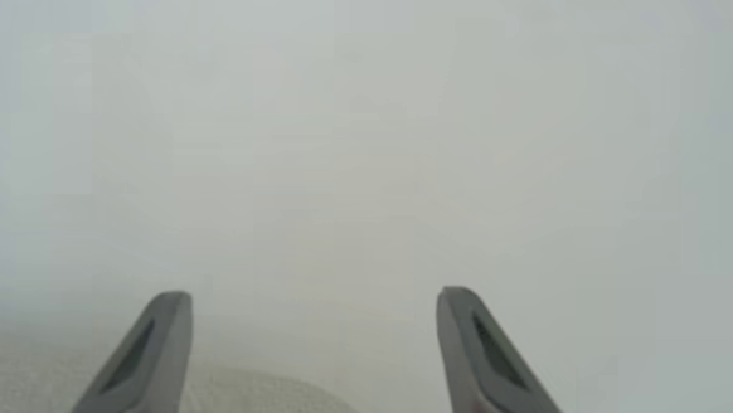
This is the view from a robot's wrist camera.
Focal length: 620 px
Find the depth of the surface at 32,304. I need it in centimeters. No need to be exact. 41cm
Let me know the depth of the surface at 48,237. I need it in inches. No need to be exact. 15in
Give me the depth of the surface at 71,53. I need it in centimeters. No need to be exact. 35cm
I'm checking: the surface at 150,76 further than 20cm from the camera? yes
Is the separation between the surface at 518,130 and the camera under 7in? no
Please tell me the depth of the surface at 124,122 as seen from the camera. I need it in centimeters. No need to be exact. 37cm
